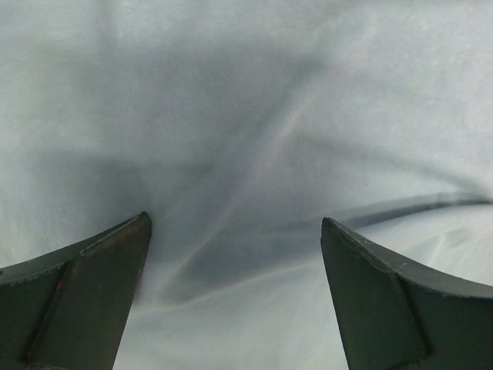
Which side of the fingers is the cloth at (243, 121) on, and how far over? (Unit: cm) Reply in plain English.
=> The lateral offset of the cloth at (243, 121) from the gripper fingertips is 0.5 centimeters right.
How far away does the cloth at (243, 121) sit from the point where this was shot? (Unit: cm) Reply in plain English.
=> In camera coordinates, the cloth at (243, 121) has a depth of 15.2 centimeters.
